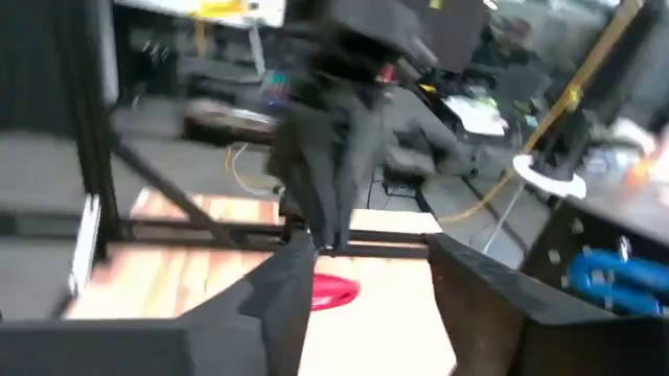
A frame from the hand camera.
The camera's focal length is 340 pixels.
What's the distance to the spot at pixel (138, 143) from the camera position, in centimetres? 251.7 centimetres
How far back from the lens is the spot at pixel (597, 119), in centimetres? 170.2 centimetres
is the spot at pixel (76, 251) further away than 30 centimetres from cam yes
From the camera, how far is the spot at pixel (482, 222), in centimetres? 255.4 centimetres
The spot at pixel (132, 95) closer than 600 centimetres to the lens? yes
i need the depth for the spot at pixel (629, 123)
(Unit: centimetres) 396.1 centimetres
